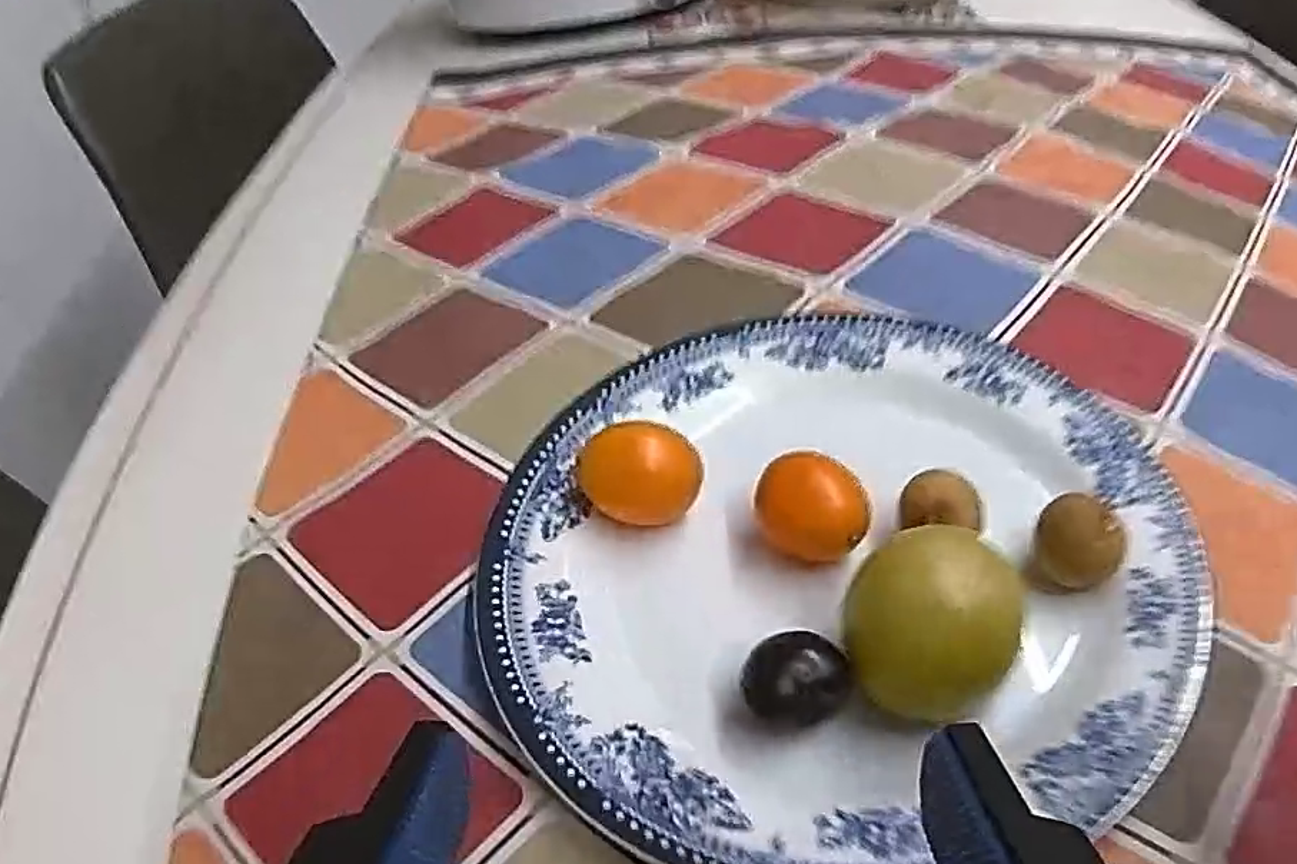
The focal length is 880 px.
closer to viewer the blue-rimmed plate vs the green fruit near (x=931, y=624)	green fruit
the green fruit near (x=931, y=624)_width (cm)	4.7
